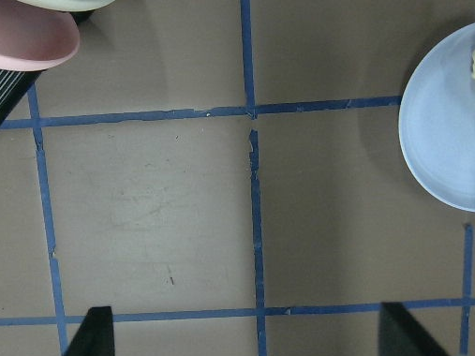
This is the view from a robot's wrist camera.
the plate at 452,145 left or right of hand: right
Wrist image vertical direction from the gripper's centerline for the plate at 452,145: up
